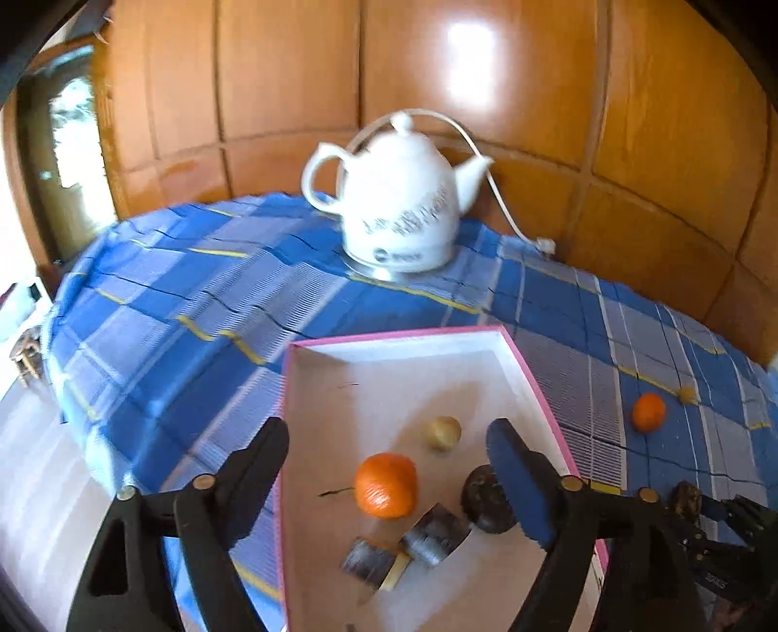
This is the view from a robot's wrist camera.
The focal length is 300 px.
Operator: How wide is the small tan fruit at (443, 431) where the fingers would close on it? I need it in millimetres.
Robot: 26 millimetres
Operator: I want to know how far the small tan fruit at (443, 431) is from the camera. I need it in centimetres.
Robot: 19.7 centimetres
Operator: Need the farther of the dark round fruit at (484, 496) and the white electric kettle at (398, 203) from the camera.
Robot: The white electric kettle
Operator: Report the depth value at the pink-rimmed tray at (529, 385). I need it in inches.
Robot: 8.4 inches
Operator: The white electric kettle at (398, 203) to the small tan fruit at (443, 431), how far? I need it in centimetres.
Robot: 23.4 centimetres
